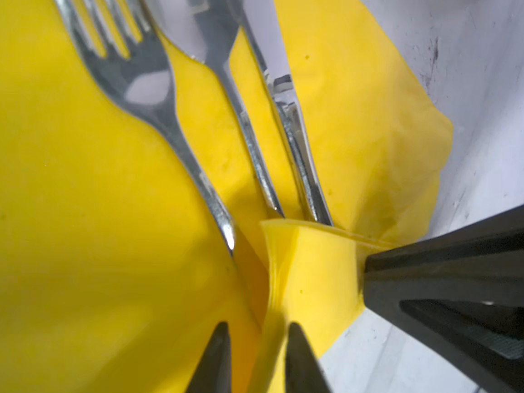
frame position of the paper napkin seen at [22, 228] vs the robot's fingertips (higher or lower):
higher
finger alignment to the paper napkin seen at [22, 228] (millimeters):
left 61, up 38
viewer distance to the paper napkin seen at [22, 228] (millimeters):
80
